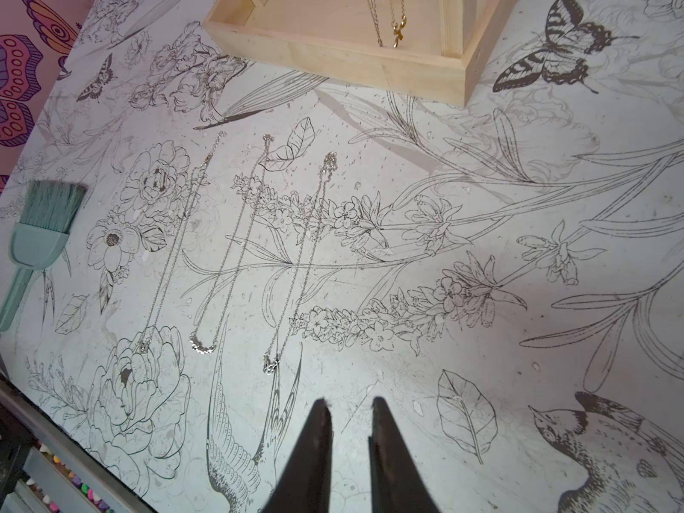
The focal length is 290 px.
- Along the viewing direction, how far away is the point at x=658, y=426?
[A] 12.7 inches
[B] 5.9 inches
- B
- Give me the range from the camera to the point at x=297, y=447.
[A] 5.7 inches
[B] 10.9 inches
[C] 1.5 inches
[D] 2.9 inches
- D
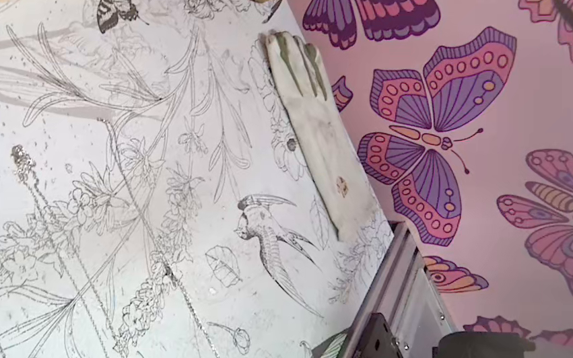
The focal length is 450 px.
- Along the viewing direction, how far away is the point at x=93, y=219?
[A] 6.8 inches
[B] 3.9 inches
[C] 11.9 inches
- C
- Give me the range from the camera to the point at x=40, y=120.
[A] 11.1 inches
[B] 6.4 inches
[C] 3.8 inches
[D] 19.0 inches
- A
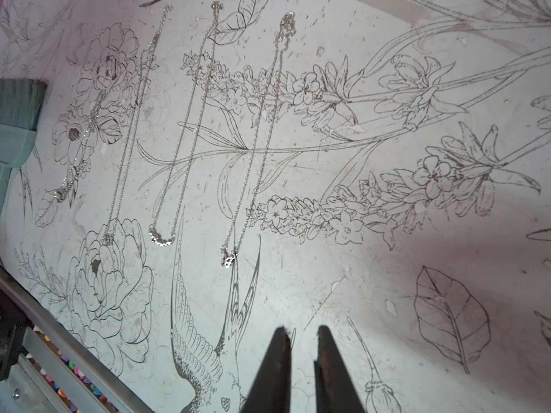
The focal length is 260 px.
- Along the viewing direction, how far away is the point at x=369, y=42?
[A] 12.7 inches
[B] 25.7 inches
[C] 6.3 inches
[D] 3.1 inches
- C
- Give me the range from the camera to the point at x=382, y=278.
[A] 11.0 inches
[B] 3.0 inches
[C] 5.8 inches
[D] 1.6 inches
- C
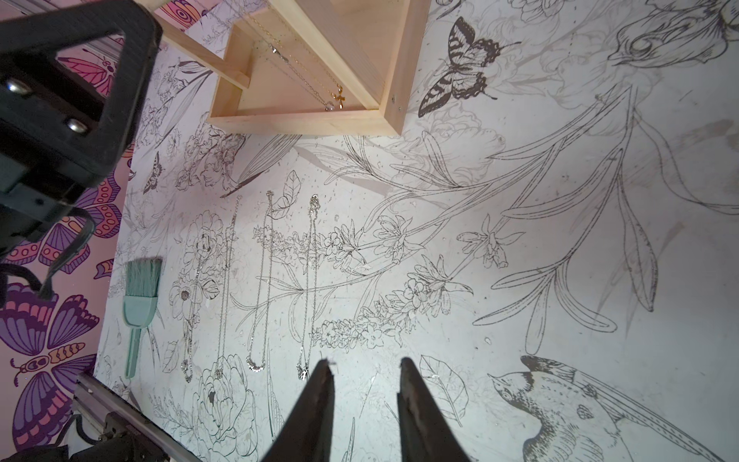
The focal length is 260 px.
- Along the viewing direction, how far away is the point at x=664, y=316?
[A] 5.9 inches
[B] 3.8 inches
[C] 9.1 inches
[D] 14.0 inches
- A
- Give me the range from the camera to the point at x=149, y=60.
[A] 37.6 inches
[B] 5.3 inches
[C] 19.6 inches
[D] 10.2 inches
- B
